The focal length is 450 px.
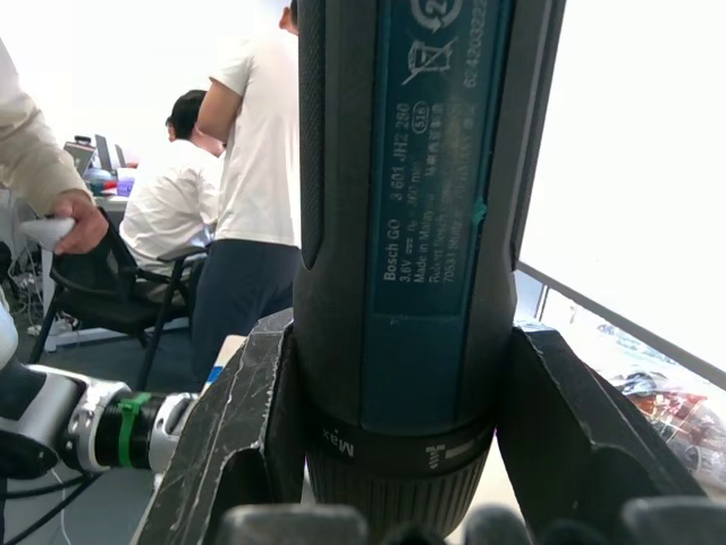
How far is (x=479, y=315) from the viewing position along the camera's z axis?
67 millimetres

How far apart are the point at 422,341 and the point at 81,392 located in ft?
1.214

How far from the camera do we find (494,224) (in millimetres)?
62

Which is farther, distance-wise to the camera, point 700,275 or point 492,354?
point 700,275

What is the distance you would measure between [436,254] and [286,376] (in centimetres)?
2.9

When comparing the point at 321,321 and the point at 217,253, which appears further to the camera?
the point at 217,253

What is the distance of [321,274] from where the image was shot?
2.62 inches

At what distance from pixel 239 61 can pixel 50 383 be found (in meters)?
0.926

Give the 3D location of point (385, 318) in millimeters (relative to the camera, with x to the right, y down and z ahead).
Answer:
(3, 7, 65)

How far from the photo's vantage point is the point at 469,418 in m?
0.075

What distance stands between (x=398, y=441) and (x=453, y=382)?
1.4cm

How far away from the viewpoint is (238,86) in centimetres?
106.1

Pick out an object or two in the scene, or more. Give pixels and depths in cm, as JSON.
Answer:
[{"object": "screwdriver barrel", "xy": [407, 228], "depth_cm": 6.0}]

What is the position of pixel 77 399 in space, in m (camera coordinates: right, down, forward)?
(-0.220, 0.098, 0.340)

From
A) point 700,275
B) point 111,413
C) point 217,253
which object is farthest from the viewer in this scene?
point 217,253

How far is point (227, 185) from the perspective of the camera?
1148 millimetres

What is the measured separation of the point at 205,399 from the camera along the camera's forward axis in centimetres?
6.5

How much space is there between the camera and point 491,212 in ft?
0.201
